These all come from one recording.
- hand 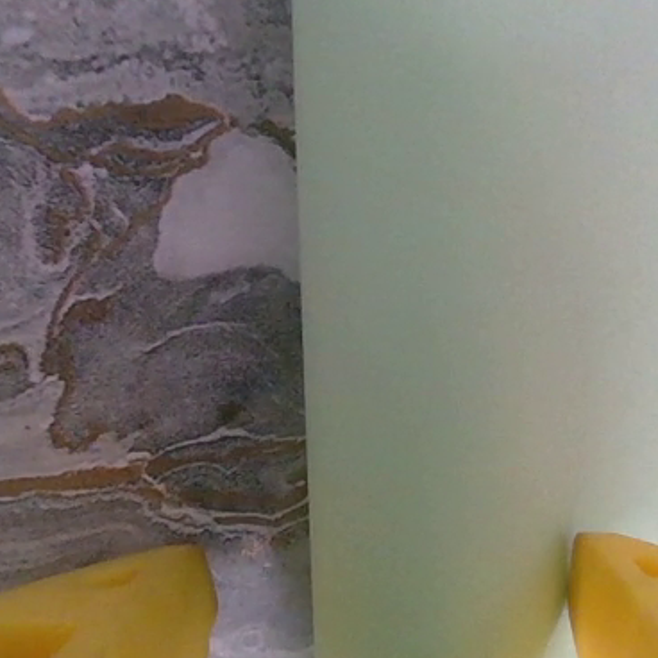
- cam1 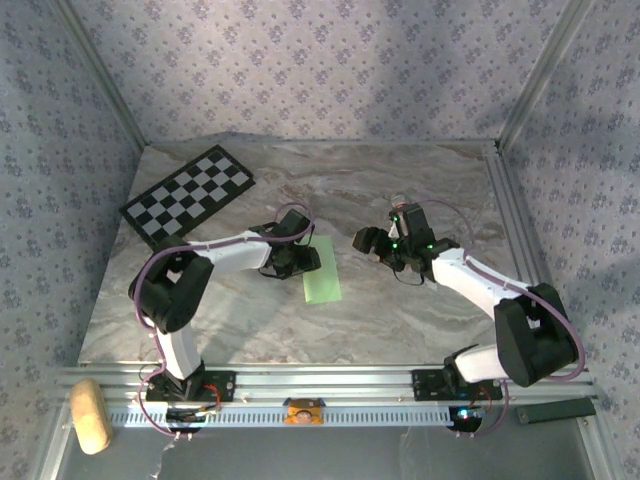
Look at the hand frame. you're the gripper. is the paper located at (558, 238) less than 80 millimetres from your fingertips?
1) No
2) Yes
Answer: 2
